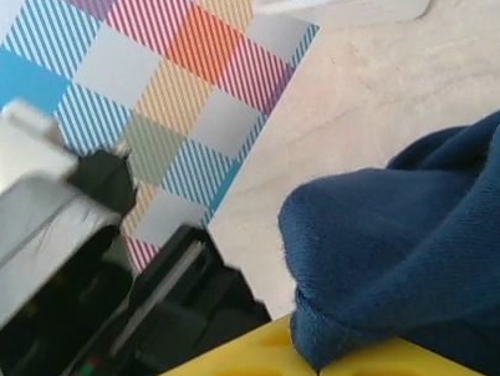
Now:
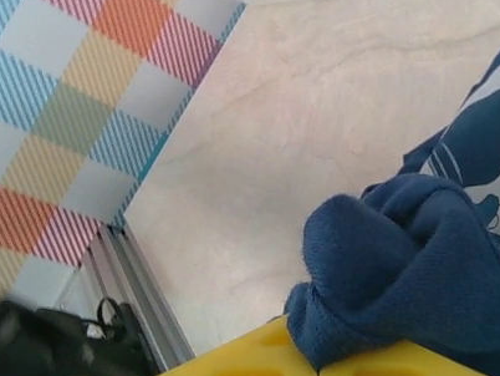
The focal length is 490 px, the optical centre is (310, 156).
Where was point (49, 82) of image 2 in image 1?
[123, 113]
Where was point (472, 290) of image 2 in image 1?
on the gripper
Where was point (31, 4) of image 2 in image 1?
[107, 36]
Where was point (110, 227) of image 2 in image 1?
hidden
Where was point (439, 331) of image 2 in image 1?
on the gripper
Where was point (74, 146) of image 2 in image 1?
[147, 177]
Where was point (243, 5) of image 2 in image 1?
[314, 27]
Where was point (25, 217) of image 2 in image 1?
hidden
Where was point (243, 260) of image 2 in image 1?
hidden
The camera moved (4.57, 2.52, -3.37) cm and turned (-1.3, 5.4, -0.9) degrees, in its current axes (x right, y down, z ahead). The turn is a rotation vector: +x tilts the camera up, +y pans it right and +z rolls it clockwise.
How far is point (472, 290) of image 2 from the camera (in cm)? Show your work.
Match in image 1: it moves with the camera, so can't triangulate
Estimated depth ≈ 8.2 cm
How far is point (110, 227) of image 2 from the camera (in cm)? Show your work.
Match in image 1: hidden, so can't triangulate
Estimated depth ≈ 77.6 cm
